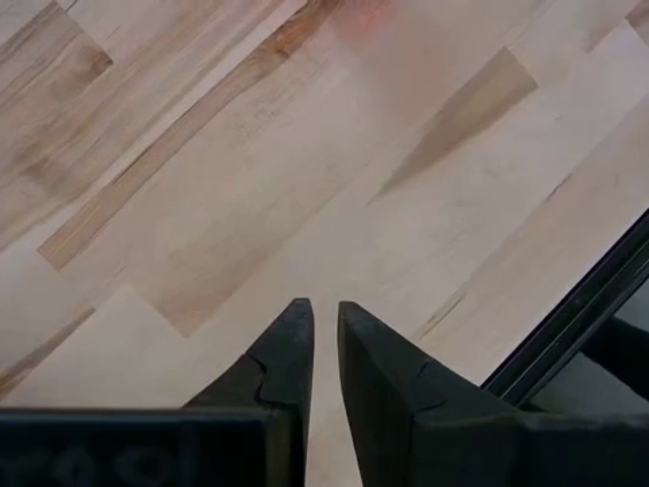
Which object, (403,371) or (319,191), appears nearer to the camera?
(403,371)

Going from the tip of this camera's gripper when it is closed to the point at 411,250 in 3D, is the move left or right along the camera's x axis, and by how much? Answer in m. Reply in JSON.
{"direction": "right", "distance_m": 0.048}

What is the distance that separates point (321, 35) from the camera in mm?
245

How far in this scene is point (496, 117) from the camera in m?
0.264

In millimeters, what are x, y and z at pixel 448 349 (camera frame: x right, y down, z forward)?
(71, 62, 260)

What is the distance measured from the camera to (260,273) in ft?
0.783

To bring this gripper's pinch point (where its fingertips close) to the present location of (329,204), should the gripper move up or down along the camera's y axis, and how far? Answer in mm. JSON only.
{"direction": "up", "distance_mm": 41}

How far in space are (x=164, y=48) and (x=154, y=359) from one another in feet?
0.548

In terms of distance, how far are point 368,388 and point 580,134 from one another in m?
0.257

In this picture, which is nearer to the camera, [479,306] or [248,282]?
[248,282]

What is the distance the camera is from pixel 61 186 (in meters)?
0.218

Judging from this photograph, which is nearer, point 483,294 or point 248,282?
point 248,282

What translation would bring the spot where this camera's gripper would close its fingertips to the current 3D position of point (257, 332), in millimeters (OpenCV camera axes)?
(-38, 29, 129)

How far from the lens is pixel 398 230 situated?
254 mm

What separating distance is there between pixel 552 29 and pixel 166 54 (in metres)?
0.225

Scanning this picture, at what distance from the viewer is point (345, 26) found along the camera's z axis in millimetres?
247

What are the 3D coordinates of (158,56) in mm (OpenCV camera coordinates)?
(-89, -100, 228)

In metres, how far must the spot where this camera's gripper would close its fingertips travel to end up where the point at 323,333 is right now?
0.139

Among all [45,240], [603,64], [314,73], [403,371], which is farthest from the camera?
[603,64]

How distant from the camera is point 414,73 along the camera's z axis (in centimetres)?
25.5

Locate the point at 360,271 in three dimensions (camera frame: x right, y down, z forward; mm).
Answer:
(20, 16, 250)

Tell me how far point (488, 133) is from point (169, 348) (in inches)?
8.60

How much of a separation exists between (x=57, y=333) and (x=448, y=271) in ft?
0.714

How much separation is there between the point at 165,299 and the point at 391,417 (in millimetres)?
183

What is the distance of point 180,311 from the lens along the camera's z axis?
0.230 m

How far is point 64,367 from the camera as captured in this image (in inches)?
8.61

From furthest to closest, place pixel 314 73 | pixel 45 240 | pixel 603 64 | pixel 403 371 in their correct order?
1. pixel 603 64
2. pixel 314 73
3. pixel 45 240
4. pixel 403 371
